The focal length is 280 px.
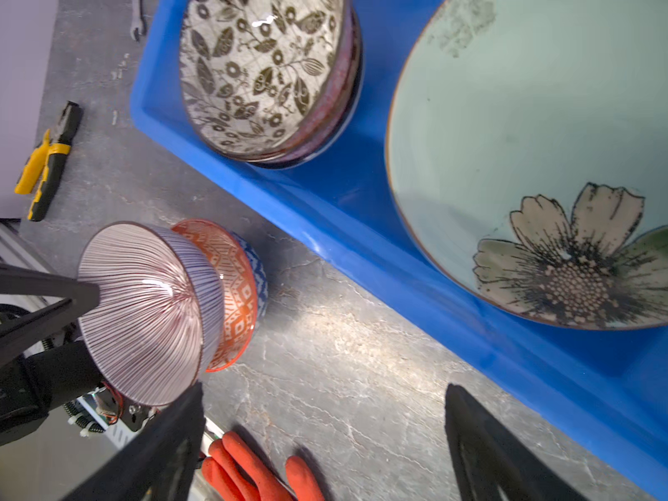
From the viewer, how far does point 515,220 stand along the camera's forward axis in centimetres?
16.9

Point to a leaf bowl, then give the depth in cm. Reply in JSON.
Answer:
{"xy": [260, 74], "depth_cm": 20.2}

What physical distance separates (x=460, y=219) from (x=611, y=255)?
0.075 meters

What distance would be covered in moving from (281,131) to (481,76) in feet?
0.424

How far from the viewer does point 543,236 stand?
0.541 feet

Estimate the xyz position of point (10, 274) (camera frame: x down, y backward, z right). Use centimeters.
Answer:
(1.3, -15.3, -18.4)

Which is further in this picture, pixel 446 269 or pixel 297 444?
pixel 297 444

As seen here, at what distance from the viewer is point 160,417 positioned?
0.081 metres

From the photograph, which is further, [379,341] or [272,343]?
[272,343]

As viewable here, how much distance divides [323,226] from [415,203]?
0.066 meters

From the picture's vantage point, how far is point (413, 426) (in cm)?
23.3

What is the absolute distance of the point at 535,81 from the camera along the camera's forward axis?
16.2 cm

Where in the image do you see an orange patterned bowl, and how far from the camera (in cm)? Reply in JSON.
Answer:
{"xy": [236, 295], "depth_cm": 20.0}

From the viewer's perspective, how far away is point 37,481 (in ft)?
1.444

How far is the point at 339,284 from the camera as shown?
247mm

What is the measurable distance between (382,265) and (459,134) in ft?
0.323

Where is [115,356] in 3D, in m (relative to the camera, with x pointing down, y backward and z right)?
(0.072, -0.203, -0.160)

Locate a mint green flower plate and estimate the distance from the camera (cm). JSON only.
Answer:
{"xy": [547, 152], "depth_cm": 16.3}

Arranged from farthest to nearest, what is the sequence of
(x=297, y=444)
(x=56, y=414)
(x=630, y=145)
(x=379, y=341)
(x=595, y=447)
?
(x=56, y=414)
(x=297, y=444)
(x=379, y=341)
(x=630, y=145)
(x=595, y=447)

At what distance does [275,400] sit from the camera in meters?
0.277
